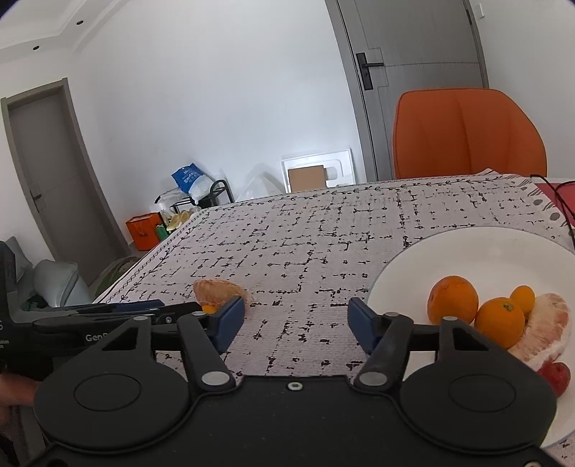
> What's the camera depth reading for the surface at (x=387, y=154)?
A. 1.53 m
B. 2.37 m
A
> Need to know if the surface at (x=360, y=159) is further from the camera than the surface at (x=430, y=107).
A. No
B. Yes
B
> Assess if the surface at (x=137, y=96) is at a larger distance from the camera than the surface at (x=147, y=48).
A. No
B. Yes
B
